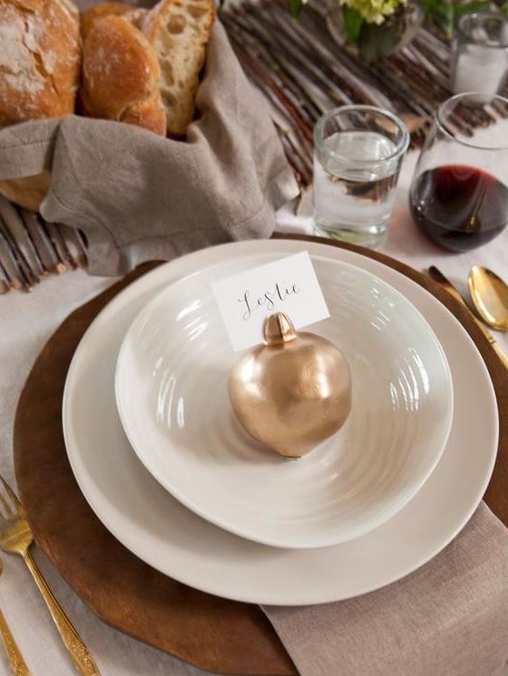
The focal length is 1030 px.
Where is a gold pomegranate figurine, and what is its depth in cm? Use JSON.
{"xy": [291, 388], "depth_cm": 62.7}
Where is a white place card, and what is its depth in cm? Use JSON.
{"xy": [269, 298], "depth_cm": 66.9}
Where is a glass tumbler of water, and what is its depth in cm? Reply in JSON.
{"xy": [357, 173], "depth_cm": 79.8}
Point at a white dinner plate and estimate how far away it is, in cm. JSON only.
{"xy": [227, 549], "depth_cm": 60.5}
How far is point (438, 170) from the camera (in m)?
0.822
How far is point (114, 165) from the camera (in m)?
0.778
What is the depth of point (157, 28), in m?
0.830
